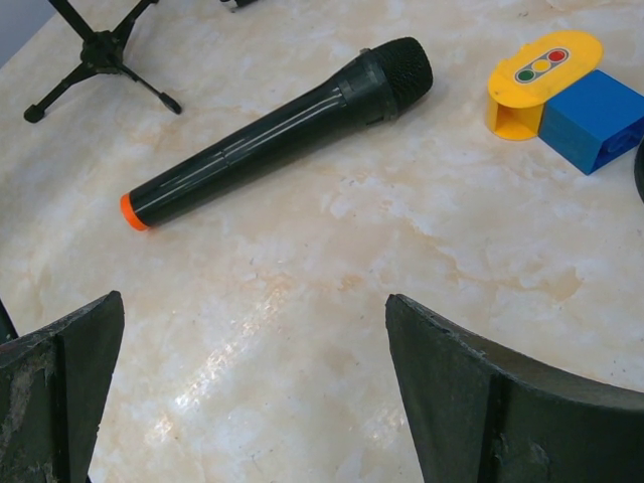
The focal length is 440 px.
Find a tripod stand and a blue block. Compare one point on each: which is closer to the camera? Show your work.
Tripod stand: at (104, 44), depth ≈ 42.4 cm
Blue block: at (599, 115), depth ≈ 22.5 cm
Compare the depths: 22.5 < 42.4
Closer to the camera: blue block
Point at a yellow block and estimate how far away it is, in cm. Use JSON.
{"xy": [559, 57], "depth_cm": 24.7}
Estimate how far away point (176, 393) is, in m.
0.285
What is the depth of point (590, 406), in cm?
6.0
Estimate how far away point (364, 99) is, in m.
0.285
